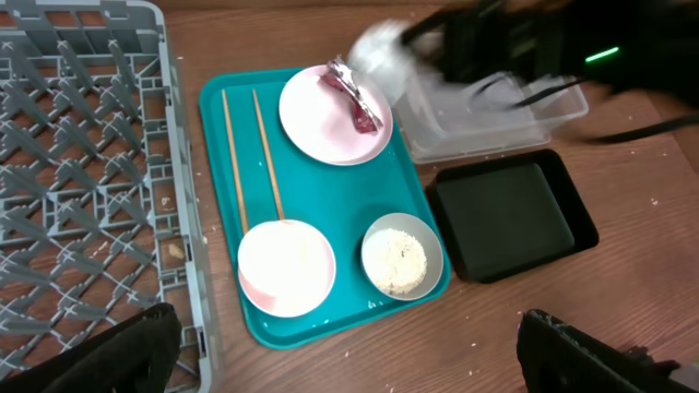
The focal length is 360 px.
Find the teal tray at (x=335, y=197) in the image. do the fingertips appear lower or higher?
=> lower
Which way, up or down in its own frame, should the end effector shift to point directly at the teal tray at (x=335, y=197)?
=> down
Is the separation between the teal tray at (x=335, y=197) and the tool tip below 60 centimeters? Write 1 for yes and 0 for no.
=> 1
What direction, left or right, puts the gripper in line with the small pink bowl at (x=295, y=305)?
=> left
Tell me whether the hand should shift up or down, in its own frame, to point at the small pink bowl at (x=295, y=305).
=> down
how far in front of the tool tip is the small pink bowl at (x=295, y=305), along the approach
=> roughly 25.8 centimeters
